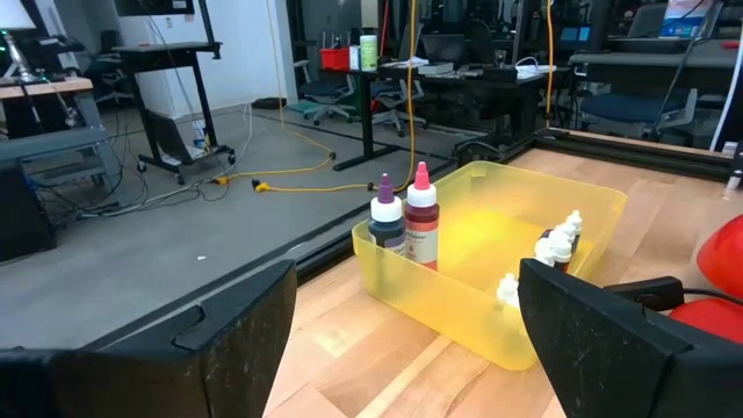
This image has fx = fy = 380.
**How far ahead of the fingertips, along the approach axis, is the yellow plastic tray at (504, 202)?**
38.1 cm.

**From the jaws, how far left or right is the yellow plastic tray?**
16.2 cm to the right.

